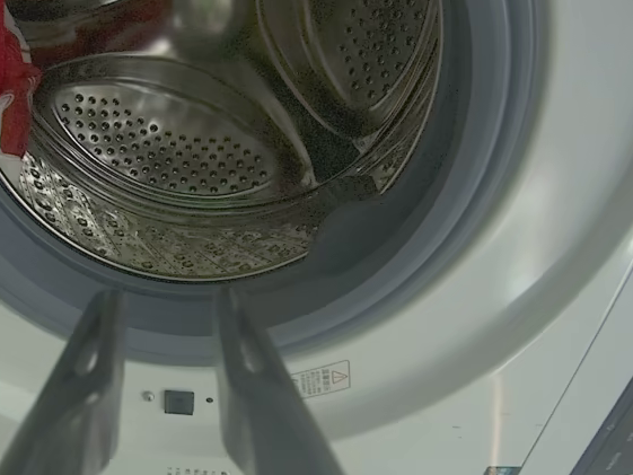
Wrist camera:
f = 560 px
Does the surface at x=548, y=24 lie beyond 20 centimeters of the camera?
Yes
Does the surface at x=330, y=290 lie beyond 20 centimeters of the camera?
Yes
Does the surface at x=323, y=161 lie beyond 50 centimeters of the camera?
Yes
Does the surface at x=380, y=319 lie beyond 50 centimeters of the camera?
No
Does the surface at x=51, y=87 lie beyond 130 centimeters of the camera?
No
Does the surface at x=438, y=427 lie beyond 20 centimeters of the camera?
Yes
